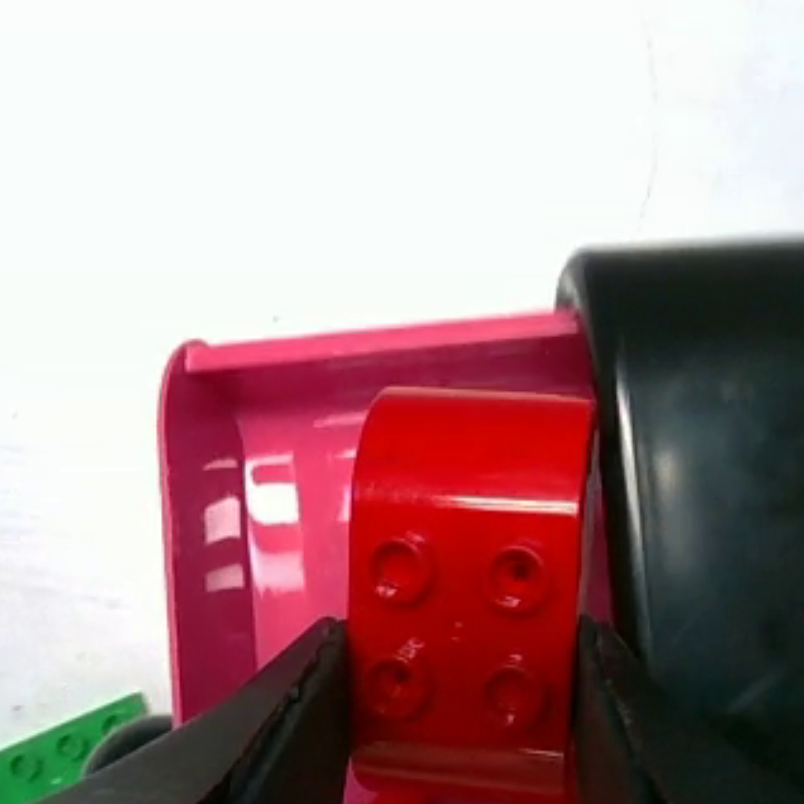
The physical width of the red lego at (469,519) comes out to 3.2 centimeters.
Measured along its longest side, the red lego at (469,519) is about 5.7 centimeters.
